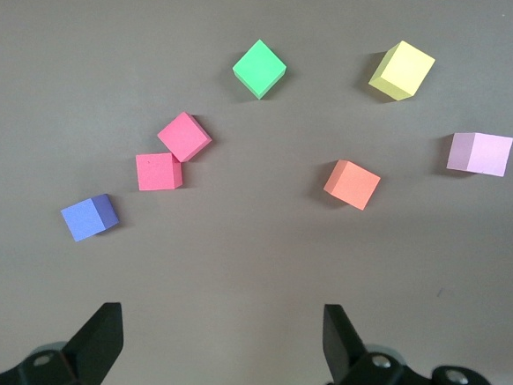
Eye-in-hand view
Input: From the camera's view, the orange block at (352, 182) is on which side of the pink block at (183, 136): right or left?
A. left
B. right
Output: B
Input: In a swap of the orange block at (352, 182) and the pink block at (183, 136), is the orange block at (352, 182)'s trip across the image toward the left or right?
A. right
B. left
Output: B
